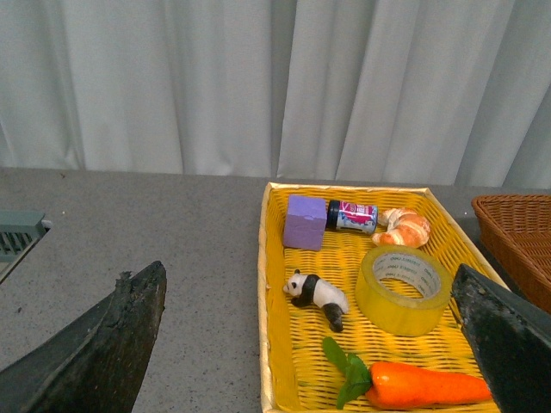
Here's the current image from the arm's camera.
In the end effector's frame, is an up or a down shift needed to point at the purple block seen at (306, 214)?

Down

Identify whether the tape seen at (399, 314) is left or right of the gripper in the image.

Right

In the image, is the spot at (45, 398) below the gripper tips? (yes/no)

Yes

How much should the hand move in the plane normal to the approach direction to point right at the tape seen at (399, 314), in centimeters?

13.3 cm right; 23.2 cm down

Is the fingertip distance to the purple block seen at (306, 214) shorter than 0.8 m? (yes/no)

Yes

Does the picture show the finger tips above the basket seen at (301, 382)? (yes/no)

Yes

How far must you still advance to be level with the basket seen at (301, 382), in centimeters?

Approximately 13.7 cm

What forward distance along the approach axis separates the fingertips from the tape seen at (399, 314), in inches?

Approximately 8.0 in

